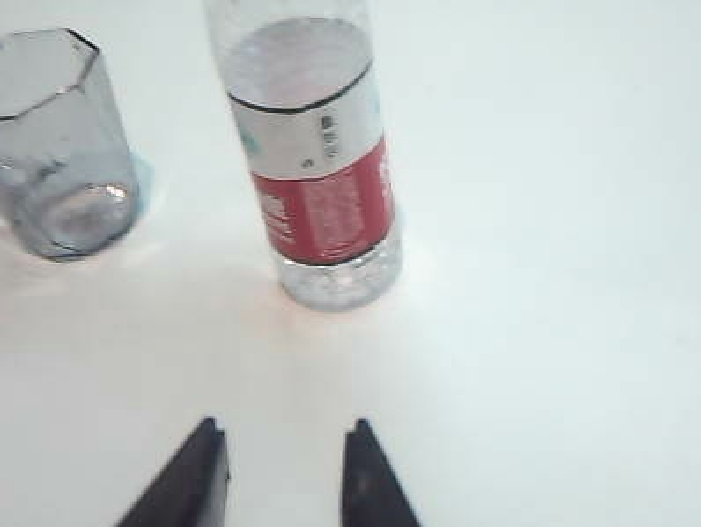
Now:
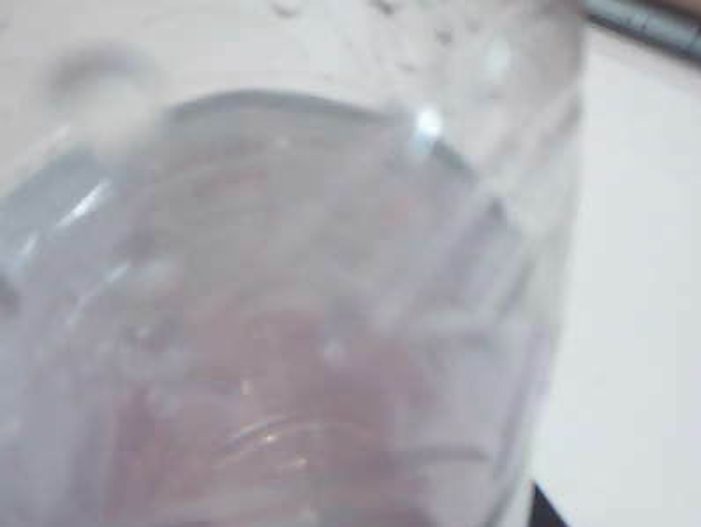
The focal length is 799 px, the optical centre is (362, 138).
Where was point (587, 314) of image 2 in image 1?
[466, 58]
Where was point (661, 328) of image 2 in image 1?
[504, 54]
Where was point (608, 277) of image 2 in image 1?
[476, 41]
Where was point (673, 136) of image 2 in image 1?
out of view
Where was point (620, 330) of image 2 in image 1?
[484, 60]
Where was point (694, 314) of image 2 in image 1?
[522, 44]
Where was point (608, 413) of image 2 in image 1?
[479, 90]
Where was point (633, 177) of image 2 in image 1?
out of view
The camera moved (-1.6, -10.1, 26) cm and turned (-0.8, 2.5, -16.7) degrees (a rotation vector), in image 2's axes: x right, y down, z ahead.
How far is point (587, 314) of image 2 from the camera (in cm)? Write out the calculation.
Same point in image 1: (466, 58)
Lens distortion: small
With the camera's turn undone = (466, 58) rotated by (0.8, -2.5, 16.7) degrees = (451, 75)
Disparity in y = 75 - 314 = -239 px
Pixels from centre = 75 - 138 = -63 px
Depth = (focal length * move down - pixels from centre * move ahead) / disparity = (799 * (-10.1) - (-63) * 26) / (-239) = (-8069.9 - (-1638)) / (-239) = -6431.9 / (-239) = 26.9 cm
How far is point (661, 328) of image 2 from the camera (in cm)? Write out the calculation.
Same point in image 1: (504, 54)
Lens distortion: small
With the camera's turn undone = (504, 54) rotated by (0.8, -2.5, 16.7) degrees = (489, 83)
Disparity in y = 83 - 328 = -245 px
Pixels from centre = 83 - 138 = -55 px
Depth = (focal length * move down - pixels from centre * move ahead) / disparity = (799 * (-10.1) - (-55) * 26) / (-245) = (-8069.9 - (-1430)) / (-245) = -6639.9 / (-245) = 27.1 cm
